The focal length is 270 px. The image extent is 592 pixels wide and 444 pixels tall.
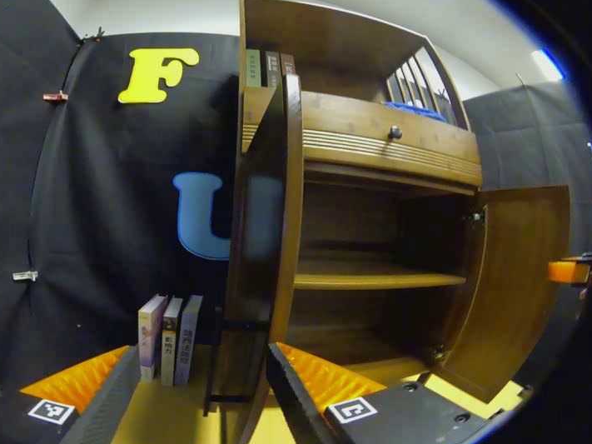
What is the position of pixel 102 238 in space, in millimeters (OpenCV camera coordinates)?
(-635, 67, 715)

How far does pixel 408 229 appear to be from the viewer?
2.816ft

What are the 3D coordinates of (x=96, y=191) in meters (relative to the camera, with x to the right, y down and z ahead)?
(-0.656, -0.123, 0.700)

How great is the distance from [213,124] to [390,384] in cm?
103.9

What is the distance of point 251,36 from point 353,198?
704 mm

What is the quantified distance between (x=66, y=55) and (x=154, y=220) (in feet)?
2.89

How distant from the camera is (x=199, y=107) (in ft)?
2.72

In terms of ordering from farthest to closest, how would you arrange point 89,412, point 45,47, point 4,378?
point 45,47, point 4,378, point 89,412

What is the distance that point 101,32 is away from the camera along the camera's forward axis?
67.9 cm

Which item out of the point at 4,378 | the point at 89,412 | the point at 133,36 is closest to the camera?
the point at 89,412

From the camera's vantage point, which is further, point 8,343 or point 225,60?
point 225,60

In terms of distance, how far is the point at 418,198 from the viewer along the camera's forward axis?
2.665ft

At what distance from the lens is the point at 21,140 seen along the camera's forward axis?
439 mm

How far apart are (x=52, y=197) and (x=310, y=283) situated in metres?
0.86

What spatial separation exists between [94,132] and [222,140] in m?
0.47

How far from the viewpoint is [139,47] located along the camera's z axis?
0.75 m

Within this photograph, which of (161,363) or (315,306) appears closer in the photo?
(161,363)

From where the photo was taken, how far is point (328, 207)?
86.7 centimetres

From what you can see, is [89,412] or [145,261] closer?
[89,412]

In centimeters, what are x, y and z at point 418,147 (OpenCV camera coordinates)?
(27.0, -16.7, 50.0)

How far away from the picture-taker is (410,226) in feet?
2.77

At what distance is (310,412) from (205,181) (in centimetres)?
83.8

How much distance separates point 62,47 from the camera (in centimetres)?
50.0
